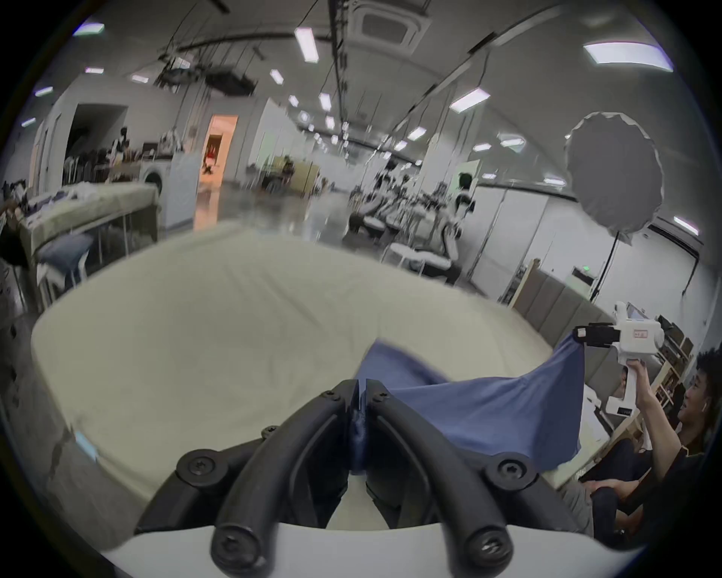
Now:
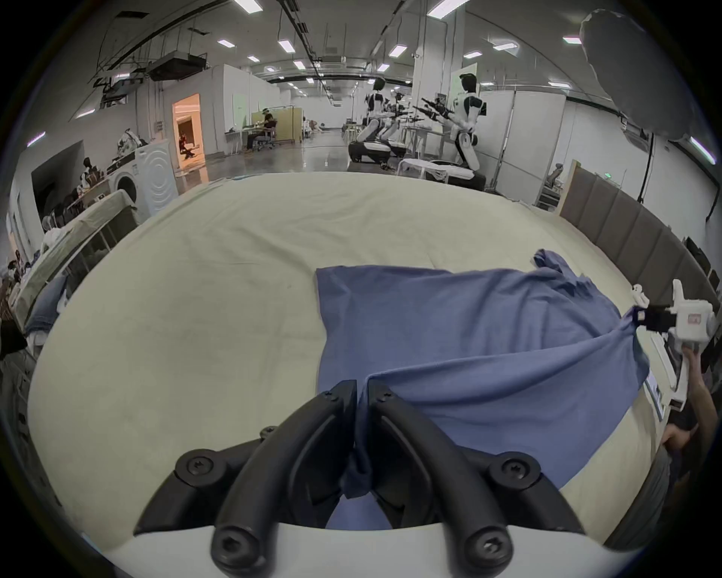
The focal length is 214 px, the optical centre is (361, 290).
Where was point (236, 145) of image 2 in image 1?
[252, 181]
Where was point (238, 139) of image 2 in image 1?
[256, 176]
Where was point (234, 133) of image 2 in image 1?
[254, 169]
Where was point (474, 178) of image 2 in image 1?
[451, 267]
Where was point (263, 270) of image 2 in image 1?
[285, 308]
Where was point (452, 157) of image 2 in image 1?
[437, 245]
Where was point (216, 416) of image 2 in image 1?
[257, 366]
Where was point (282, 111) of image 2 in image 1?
[302, 164]
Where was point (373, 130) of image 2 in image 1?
[376, 206]
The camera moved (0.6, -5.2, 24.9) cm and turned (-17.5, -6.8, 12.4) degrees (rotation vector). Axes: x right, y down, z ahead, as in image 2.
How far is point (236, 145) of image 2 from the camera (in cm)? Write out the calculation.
In image 1: (252, 181)
Lens distortion: too large to triangulate
Depth ≈ 480.7 cm
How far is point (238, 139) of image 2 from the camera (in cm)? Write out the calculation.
In image 1: (256, 176)
Lens distortion: too large to triangulate
Depth ≈ 473.5 cm
